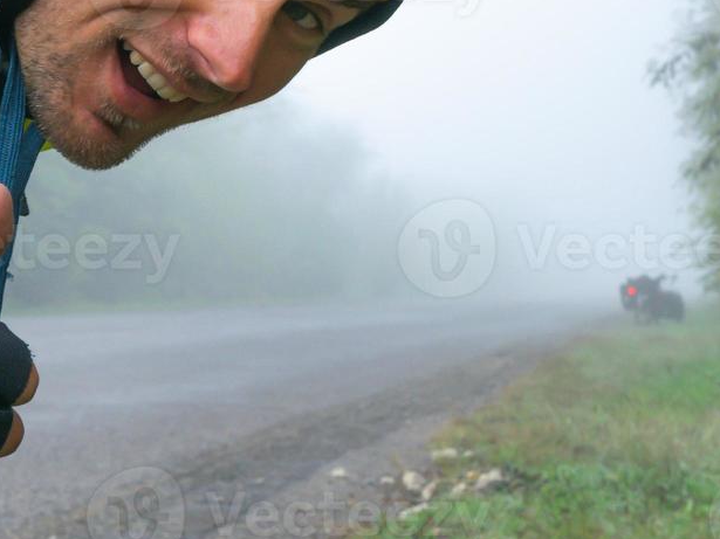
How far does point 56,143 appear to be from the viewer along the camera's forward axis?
1732mm

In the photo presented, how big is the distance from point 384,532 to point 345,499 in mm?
893

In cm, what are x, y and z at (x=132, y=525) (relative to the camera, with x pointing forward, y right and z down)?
(492, -86, 97)

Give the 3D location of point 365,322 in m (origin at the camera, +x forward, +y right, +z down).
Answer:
(25.54, 0.09, 1.01)

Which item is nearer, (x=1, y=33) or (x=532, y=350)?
(x=1, y=33)

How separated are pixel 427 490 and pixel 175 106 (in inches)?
175

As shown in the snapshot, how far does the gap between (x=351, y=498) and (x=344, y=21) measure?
4.15 metres

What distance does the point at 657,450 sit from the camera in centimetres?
710

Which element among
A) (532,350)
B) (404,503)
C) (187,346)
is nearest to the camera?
(404,503)

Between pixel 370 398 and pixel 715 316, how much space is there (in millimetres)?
25656

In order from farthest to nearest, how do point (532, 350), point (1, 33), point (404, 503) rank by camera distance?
1. point (532, 350)
2. point (404, 503)
3. point (1, 33)

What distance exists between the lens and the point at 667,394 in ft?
36.8

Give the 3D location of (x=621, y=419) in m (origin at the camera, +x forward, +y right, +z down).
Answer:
(8.79, 1.68, 0.97)

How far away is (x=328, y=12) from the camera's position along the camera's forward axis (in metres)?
1.82

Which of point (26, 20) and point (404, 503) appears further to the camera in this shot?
point (404, 503)

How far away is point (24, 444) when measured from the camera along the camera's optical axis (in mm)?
6734

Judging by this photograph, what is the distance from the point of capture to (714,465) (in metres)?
6.76

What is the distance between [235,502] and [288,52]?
3958 millimetres

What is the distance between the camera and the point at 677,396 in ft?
36.0

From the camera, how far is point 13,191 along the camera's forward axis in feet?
5.22

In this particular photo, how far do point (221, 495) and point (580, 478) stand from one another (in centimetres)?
168

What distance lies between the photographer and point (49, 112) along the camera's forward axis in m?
1.69
